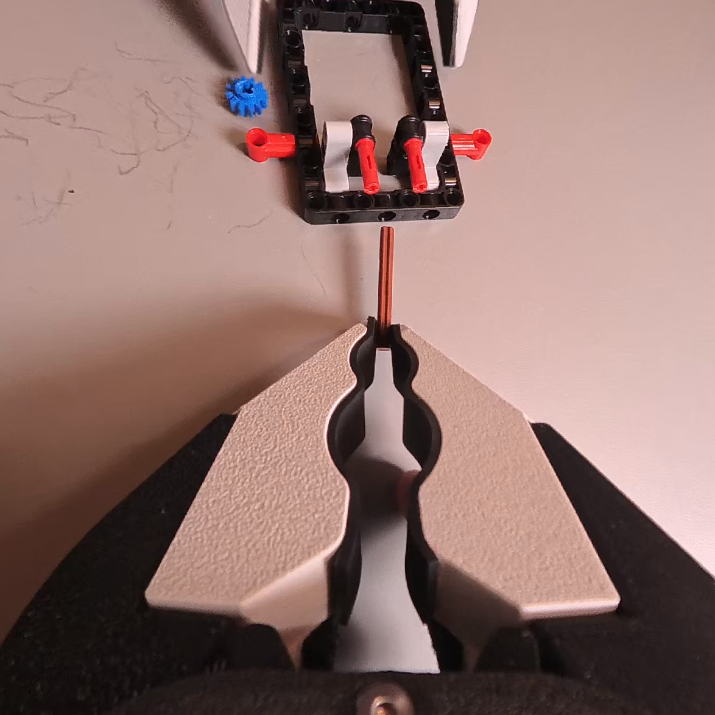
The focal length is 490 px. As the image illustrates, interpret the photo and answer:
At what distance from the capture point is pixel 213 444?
9.0 centimetres

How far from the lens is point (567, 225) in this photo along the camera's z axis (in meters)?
0.186

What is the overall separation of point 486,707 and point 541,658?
12 mm

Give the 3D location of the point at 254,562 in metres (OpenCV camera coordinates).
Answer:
(-0.014, 0.029, 0.069)

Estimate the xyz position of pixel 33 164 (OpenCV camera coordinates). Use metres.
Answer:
(-0.100, -0.060, 0.162)

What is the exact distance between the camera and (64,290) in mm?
153

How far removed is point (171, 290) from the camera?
158mm

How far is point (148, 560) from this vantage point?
0.070m

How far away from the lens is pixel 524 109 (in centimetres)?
19.7

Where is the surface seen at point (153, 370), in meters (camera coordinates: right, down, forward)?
(-0.060, 0.004, 0.151)

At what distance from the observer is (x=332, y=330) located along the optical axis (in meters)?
0.162

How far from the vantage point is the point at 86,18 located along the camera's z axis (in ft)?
0.584

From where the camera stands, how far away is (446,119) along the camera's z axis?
18.1 cm

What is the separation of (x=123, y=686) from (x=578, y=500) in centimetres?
6.6
